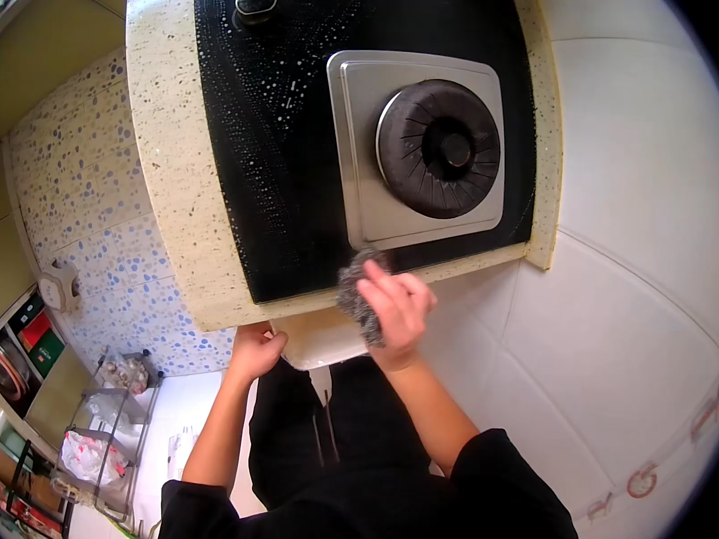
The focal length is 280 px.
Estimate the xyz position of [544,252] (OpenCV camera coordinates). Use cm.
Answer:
(31.0, -2.6, 38.8)

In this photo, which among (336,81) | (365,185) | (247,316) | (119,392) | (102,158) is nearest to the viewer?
(336,81)

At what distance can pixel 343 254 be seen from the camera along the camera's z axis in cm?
32.3

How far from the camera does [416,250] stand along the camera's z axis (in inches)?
13.90

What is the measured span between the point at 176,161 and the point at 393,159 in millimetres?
230

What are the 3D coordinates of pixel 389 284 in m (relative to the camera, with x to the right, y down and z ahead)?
(0.035, 0.018, 0.324)

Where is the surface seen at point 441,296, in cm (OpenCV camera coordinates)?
(21.9, 7.0, 71.6)

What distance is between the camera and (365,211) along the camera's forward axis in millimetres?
308

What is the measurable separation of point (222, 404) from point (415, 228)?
373 millimetres

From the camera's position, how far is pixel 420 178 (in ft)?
0.889

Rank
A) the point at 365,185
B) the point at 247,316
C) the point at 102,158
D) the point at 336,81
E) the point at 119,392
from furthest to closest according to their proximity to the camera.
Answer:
the point at 119,392
the point at 102,158
the point at 247,316
the point at 365,185
the point at 336,81

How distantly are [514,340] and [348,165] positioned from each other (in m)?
0.494

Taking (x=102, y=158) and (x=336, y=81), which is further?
(x=102, y=158)

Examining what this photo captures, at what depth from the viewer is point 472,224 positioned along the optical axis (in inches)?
14.00

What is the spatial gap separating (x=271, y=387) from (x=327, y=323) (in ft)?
0.984

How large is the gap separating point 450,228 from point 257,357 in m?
0.333

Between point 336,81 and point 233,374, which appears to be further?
point 233,374

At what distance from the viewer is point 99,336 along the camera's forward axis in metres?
0.978

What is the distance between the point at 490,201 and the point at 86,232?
58.31 inches

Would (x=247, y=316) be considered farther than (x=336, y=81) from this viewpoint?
Yes

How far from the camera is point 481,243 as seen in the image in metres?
0.389

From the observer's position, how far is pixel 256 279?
0.310 m

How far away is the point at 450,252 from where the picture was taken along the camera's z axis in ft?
1.226
